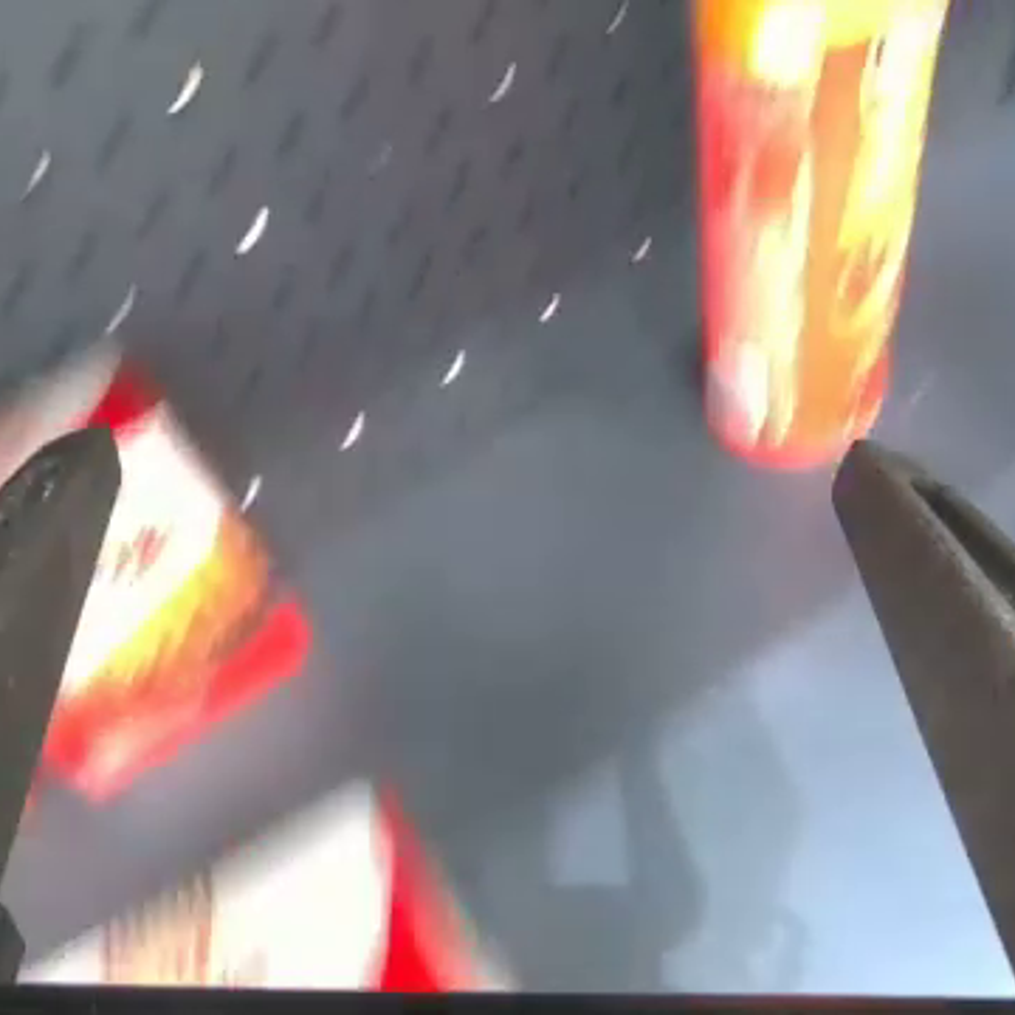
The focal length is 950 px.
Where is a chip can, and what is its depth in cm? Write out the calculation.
Location: (802, 212)
Edge pixels: (700, 234), (909, 234)
Apparent size = 909 - 700 = 209 px
Physical size ~ 6.5 cm
Depth = focal length * physical size / apparent size = 950 * 6.5 / 209 = 29.5 cm
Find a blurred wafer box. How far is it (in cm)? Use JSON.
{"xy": [136, 604], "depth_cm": 30.9}
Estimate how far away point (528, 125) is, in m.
0.35
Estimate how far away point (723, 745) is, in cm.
31.2
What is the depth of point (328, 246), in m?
0.33
